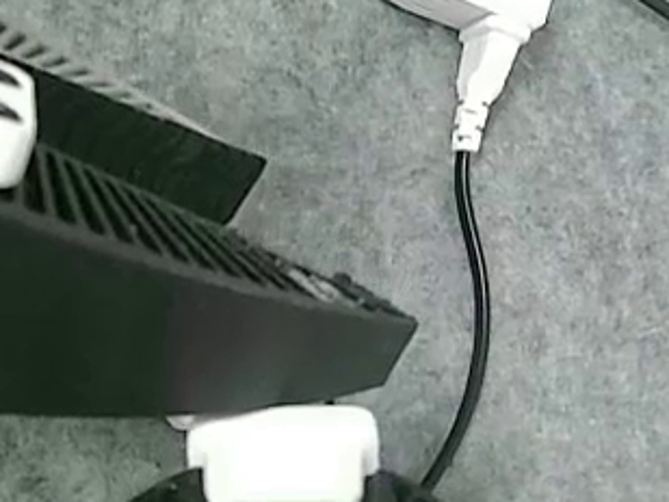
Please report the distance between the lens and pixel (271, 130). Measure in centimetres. Maybe 28.1 cm.
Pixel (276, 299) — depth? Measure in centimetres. Depth: 11.8 cm.
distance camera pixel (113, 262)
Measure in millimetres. Close to 100 mm.
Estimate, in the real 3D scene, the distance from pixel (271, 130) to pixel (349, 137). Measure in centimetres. Straight line: 2.3 cm.
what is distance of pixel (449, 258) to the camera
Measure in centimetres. Close to 29.1 cm.
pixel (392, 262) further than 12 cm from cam Yes
